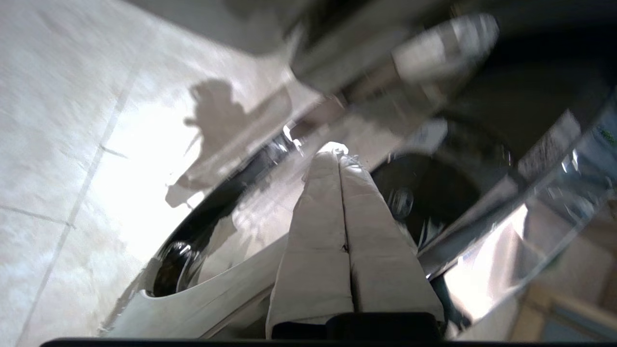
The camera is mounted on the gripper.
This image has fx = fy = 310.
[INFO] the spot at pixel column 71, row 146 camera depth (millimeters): 802
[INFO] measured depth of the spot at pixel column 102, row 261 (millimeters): 845
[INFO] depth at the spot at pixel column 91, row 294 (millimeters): 844
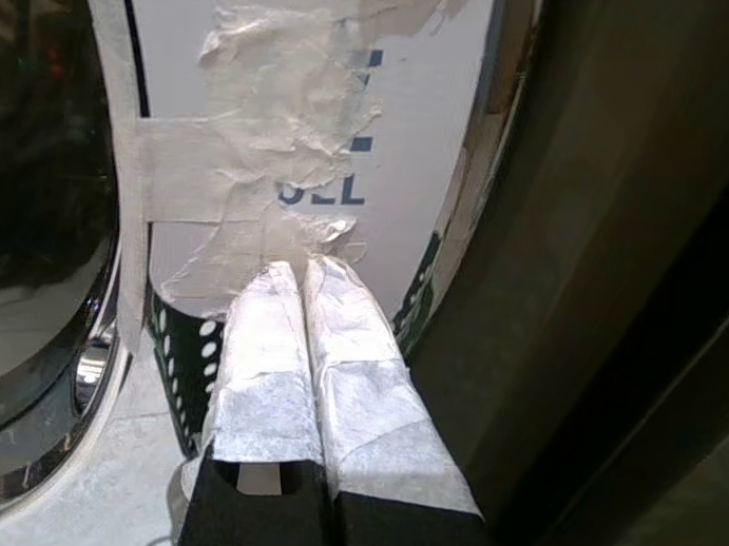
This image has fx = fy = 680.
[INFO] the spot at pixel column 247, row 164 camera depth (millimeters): 150
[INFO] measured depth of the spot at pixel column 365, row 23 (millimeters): 136
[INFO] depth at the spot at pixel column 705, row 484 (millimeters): 270
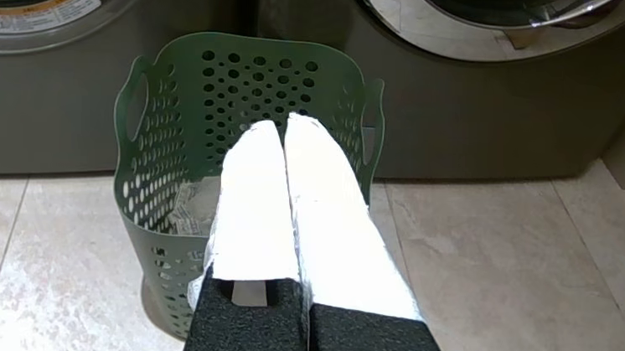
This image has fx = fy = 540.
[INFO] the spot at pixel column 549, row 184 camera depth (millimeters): 1171
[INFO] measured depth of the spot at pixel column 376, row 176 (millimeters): 1091
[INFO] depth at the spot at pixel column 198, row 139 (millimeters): 949
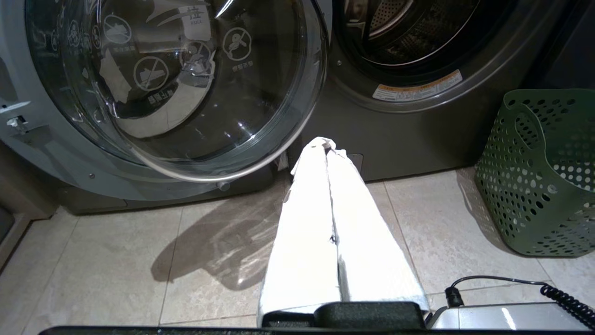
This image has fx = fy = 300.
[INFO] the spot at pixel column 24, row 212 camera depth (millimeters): 980
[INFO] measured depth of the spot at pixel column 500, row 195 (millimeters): 865
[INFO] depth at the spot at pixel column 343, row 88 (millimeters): 791
